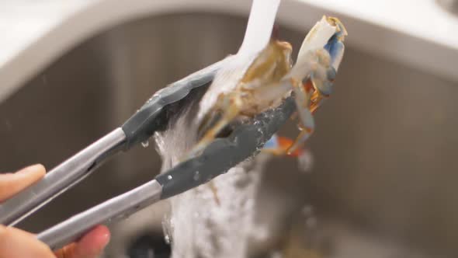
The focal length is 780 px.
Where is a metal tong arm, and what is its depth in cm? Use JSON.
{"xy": [177, 177], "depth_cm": 45.9}
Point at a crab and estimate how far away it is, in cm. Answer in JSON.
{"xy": [278, 84], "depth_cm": 46.2}
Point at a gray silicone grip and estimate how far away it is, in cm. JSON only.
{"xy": [226, 151], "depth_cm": 45.8}
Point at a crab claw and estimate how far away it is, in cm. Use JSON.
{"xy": [336, 43], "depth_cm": 48.3}
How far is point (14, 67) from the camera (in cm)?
61.4
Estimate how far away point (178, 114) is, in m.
0.50
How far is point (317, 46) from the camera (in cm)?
47.6
